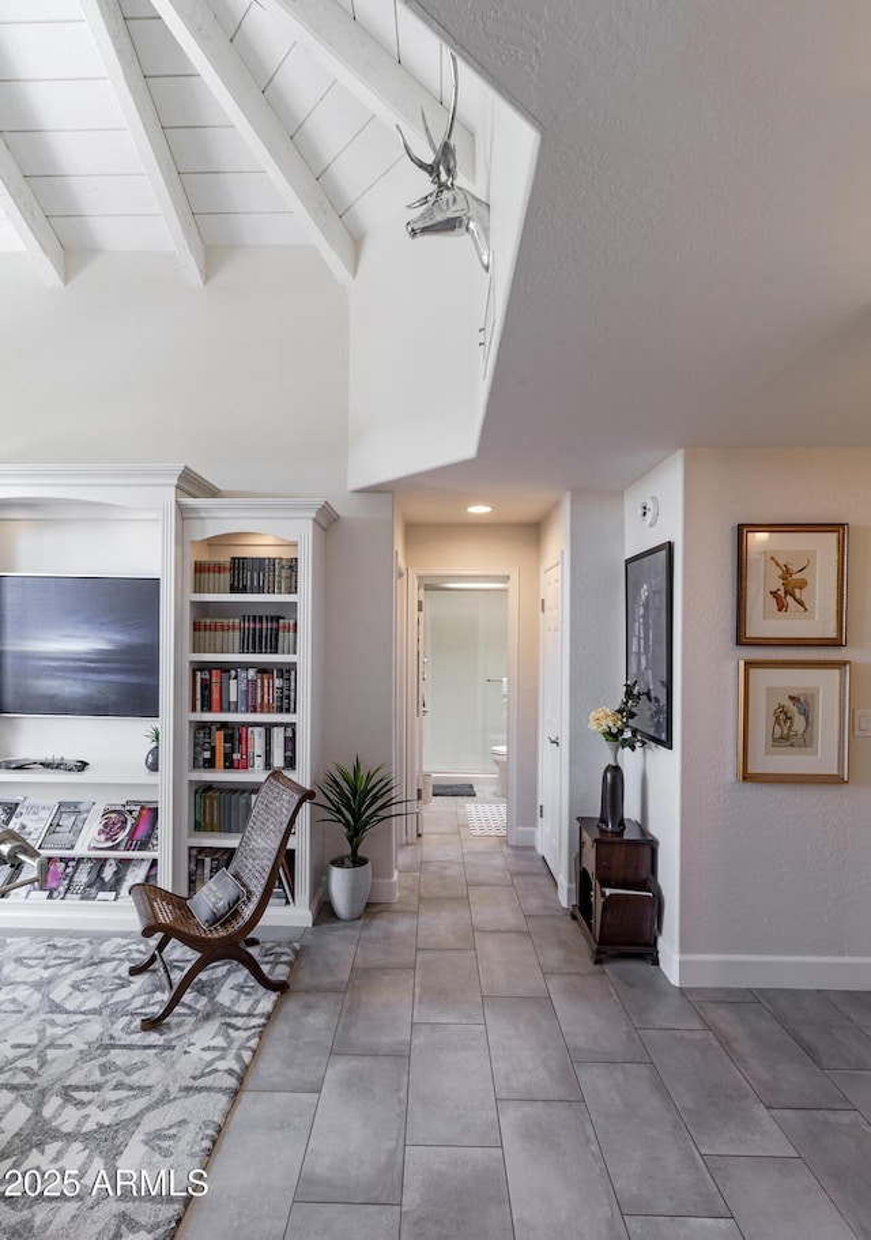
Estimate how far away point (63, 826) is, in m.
3.730
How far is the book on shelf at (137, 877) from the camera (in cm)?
366.2
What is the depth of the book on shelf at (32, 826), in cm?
375.6
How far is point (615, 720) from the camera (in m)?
3.516
